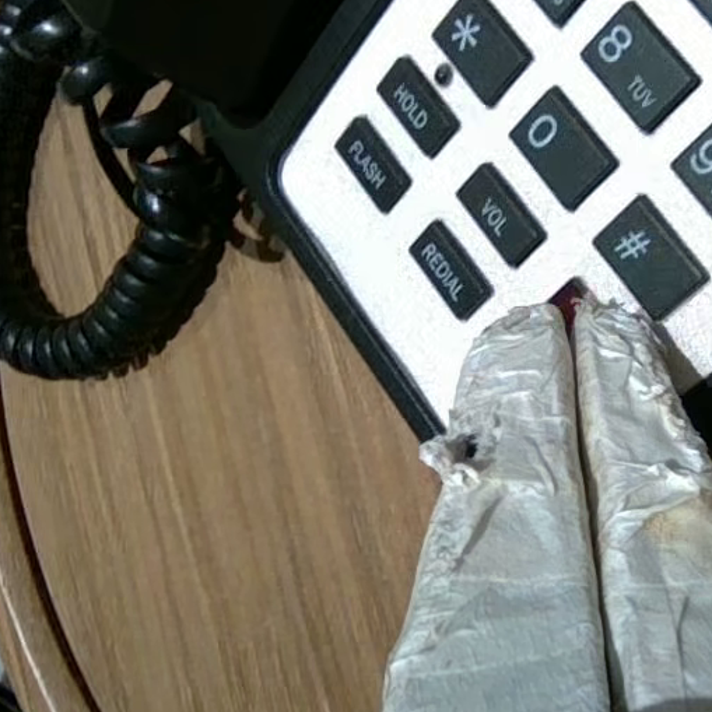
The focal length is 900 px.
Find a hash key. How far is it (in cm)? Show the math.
Pixel: (637, 242)
Edges: (617, 217), (683, 301)
Apparent size = √((683 − 617)² + (301 − 217)²) = 107 px
Actual size ≈ 1.5 cm
Distance = focal length × actual size ÷ apparent size = 900 × 1.5 ÷ 107 = 12.6 cm
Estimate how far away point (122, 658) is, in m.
0.233
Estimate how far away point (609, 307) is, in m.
0.121
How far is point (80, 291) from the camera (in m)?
0.229
